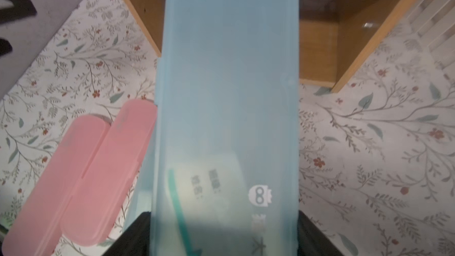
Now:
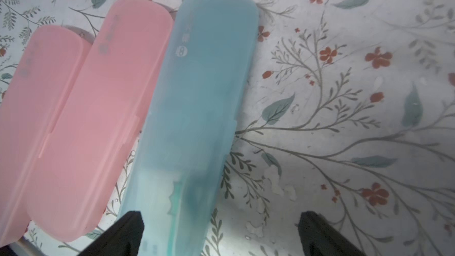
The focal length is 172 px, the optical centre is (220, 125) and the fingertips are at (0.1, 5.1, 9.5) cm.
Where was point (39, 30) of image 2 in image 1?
[76, 119]
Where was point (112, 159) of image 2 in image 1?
[121, 190]
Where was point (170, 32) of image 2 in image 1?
[156, 116]
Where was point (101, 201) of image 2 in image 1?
[112, 218]
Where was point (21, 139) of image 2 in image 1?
[60, 186]
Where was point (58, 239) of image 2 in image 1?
[80, 250]
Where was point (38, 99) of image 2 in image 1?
[74, 159]
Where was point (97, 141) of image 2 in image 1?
[112, 179]
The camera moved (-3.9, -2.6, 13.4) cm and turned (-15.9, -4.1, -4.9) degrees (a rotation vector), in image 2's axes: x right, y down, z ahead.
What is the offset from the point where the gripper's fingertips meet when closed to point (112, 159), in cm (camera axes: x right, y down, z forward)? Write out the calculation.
In image 1: (121, 190)
Lens distortion: small, but non-square pixels can throw off triangulation
Depth by eye ≈ 15.3 cm
Right of the camera ≈ -9.6 cm
Down from the camera ≈ 2.8 cm
Offset = (right, down, depth) - fingertips = (-9.6, 2.8, 15.3) - (0.1, 5.1, 9.5) = (-9.7, -2.3, 5.8) cm
Between the fingers? no
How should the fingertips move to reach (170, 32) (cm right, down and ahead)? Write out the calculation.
In image 1: (156, 116)
Lens distortion: small, but non-square pixels can throw off triangulation
Depth by eye ≈ 15.9 cm
Right of the camera ≈ -4.6 cm
Down from the camera ≈ -8.1 cm
Offset = (right, down, depth) - fingertips = (-4.6, -8.1, 15.9) - (0.1, 5.1, 9.5) = (-4.7, -13.2, 6.4) cm
Between the fingers? no
